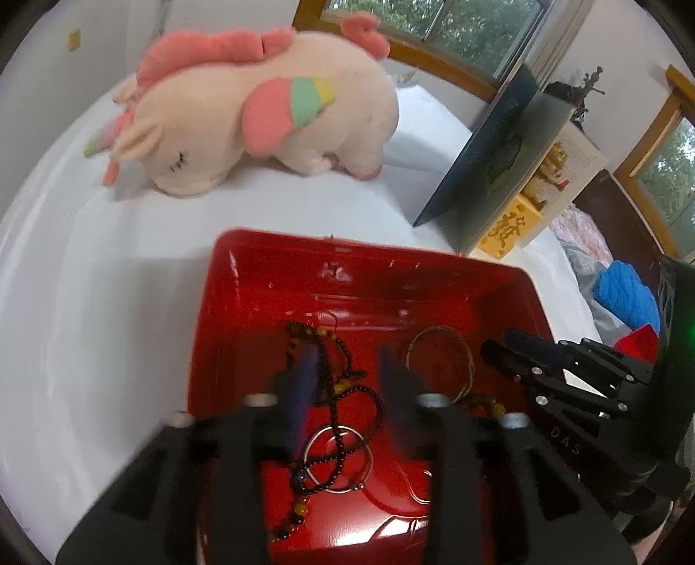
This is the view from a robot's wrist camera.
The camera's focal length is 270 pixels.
1. Give me the direct distance from the standing open book @ x=500, y=161 to the pink plush unicorn @ x=257, y=126. Answer in cm.
~24.2 cm.
2. If you measured straight from point x=535, y=153 to point x=117, y=318 with a ruler, what would you get? Answer in cm.
~37.2 cm.
3. For the log: distance between point x=498, y=193 and point x=407, y=384? Answer in cm.
~23.3 cm.
4. From the camera's viewpoint, is point x=520, y=96 closer in than the standing open book @ x=500, y=161?
Yes.
5. I'd like the distance from the camera to the pink plush unicorn @ x=257, y=126. Answer in cm.
~16.4 cm.
6. Which is the more faraway one, point x=117, y=318 or point x=407, y=384?
Point x=117, y=318.
7. Estimate depth: point x=498, y=193. Answer in cm.
~23.5 cm.
